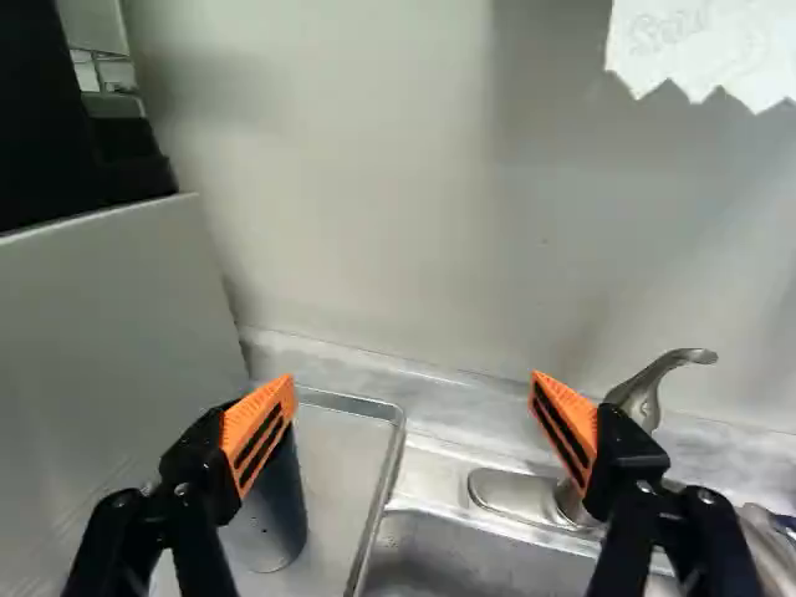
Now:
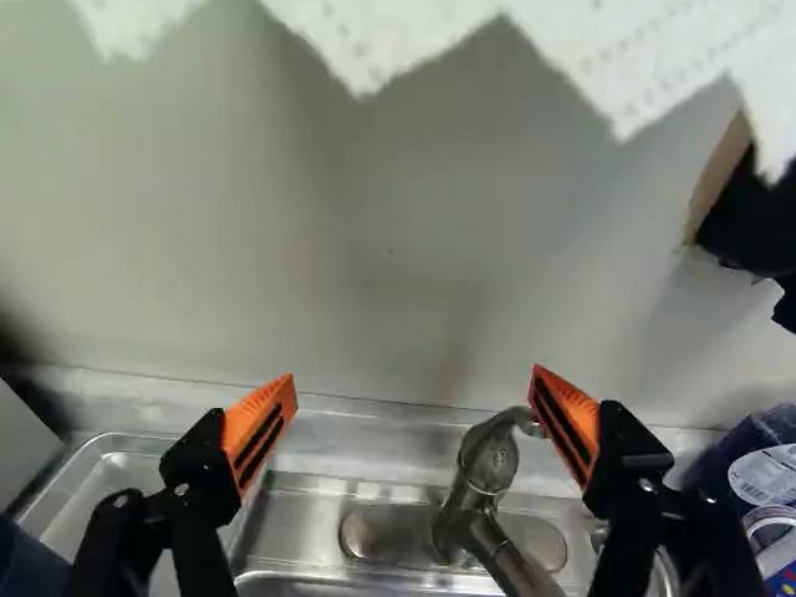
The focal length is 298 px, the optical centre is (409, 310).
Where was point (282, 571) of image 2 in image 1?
[422, 507]
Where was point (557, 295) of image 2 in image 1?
[683, 286]
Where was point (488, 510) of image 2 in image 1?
hidden
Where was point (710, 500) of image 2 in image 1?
on the gripper
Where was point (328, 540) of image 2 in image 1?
[459, 488]
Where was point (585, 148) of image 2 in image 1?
[715, 166]
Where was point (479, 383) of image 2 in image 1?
[597, 368]
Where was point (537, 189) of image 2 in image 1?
[674, 197]
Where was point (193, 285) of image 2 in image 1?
[381, 267]
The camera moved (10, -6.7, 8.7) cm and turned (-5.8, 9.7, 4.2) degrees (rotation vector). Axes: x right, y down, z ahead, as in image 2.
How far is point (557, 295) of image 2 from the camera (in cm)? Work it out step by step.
Match in image 1: (683, 286)
Lens distortion: small
Without the rotation = (683, 286) rotated by (5.8, -9.7, -4.2) degrees = (602, 244)
Shift in y = 244 - 295 = -51 px
Pixels from centre = 244 - 310 = -66 px
Depth = (focal length · move down - pixels from centre · move ahead) / shift = (298 · (-6.7) - (-66) · 8.7) / (-51) = (-1996.6 - (-574.2)) / (-51) = -1422.4 / (-51) = 27.9 cm
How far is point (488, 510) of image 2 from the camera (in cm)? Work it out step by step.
Match in image 1: hidden, so can't triangulate
Depth by eye ≈ 24.7 cm
